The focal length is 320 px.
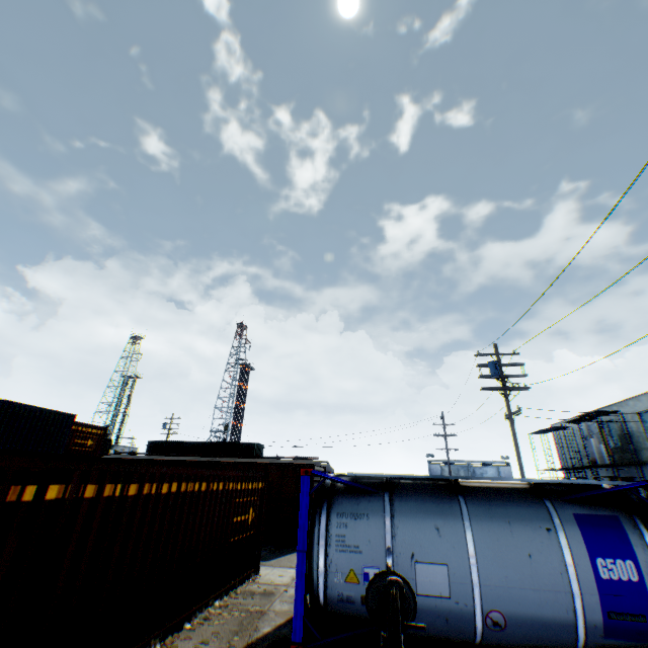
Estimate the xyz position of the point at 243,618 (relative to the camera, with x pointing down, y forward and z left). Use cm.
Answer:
(650, 716, 178)

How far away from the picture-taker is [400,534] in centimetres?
640

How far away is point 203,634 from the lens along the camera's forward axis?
636 cm

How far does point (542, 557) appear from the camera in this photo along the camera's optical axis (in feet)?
19.2

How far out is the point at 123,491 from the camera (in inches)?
209

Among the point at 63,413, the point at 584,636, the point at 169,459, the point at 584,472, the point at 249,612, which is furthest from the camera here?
the point at 584,472

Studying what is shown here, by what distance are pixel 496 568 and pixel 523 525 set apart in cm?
94

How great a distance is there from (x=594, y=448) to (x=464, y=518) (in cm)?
3124

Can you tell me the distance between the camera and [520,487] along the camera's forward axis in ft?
22.6

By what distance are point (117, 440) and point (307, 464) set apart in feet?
263

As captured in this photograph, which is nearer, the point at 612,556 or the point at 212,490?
the point at 612,556

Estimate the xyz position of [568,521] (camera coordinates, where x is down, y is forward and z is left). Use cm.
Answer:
(374, 612, -462)

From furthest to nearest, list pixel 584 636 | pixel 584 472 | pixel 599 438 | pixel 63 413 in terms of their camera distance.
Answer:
1. pixel 584 472
2. pixel 599 438
3. pixel 63 413
4. pixel 584 636

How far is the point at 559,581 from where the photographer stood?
18.7 feet

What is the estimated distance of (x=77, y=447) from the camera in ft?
76.9

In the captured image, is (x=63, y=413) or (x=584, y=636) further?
(x=63, y=413)

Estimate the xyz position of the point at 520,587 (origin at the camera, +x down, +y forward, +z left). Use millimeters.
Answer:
(4678, 5746, -3493)

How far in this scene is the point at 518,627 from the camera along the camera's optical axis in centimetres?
567

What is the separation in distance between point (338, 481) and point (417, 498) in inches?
66.5

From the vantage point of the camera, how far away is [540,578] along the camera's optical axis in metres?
5.75

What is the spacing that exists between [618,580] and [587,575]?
0.46 m

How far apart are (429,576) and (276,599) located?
4566 millimetres
